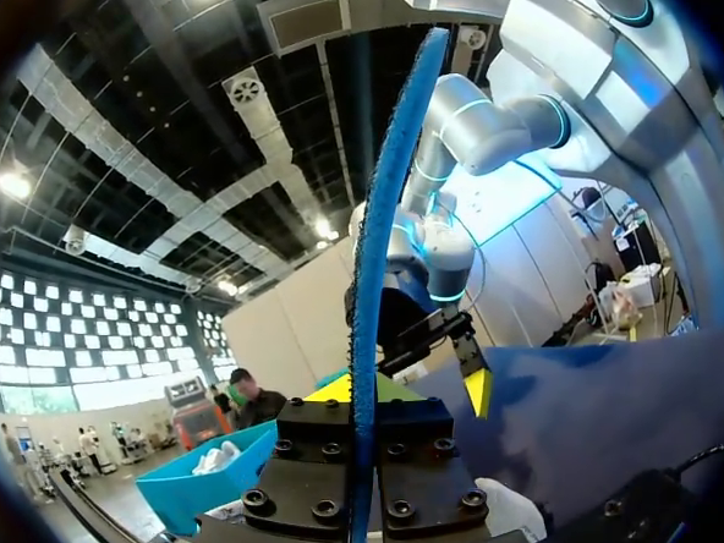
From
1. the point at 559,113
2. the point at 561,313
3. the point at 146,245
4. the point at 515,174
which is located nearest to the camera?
the point at 559,113

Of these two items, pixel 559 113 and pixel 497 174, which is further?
pixel 497 174

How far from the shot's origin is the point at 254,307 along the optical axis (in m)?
2.49

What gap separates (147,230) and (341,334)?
573.7cm

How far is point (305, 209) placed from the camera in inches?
269.00

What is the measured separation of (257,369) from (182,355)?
6.10 meters

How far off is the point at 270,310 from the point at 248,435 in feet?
6.46

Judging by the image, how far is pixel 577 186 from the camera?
2.03 metres

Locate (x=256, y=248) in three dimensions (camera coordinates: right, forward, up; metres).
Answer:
(-2.989, 6.872, 0.644)

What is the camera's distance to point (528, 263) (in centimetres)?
212.0

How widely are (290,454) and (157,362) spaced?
8.40m

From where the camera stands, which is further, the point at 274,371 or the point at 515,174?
the point at 274,371

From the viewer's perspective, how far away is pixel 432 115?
377 mm

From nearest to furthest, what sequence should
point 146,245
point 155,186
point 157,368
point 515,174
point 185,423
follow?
point 515,174, point 185,423, point 155,186, point 146,245, point 157,368

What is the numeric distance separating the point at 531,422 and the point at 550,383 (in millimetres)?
104

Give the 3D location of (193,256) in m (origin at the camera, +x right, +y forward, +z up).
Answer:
(-4.994, 6.514, 0.469)

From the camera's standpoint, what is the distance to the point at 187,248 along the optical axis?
20.378ft

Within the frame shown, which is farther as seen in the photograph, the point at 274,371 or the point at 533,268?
the point at 274,371

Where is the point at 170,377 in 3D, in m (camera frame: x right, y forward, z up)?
(-5.538, 5.484, -3.017)

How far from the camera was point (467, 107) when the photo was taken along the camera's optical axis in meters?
0.34

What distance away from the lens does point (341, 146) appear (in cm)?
571.8

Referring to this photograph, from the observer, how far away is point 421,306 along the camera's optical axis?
0.841ft

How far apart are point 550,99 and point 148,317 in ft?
29.97
